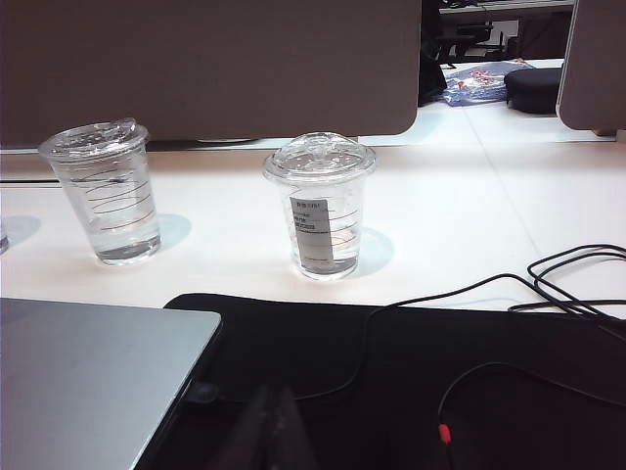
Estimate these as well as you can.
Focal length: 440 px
How far forward, along the gripper's axis, is the cup at 320,170 from the tips of the jaws?
(A) 75 cm
(B) 44 cm
(C) 15 cm
(D) 26 cm
D
pointing line of jaws within 3 cm of the cup at 320,170
(A) No
(B) Yes
A
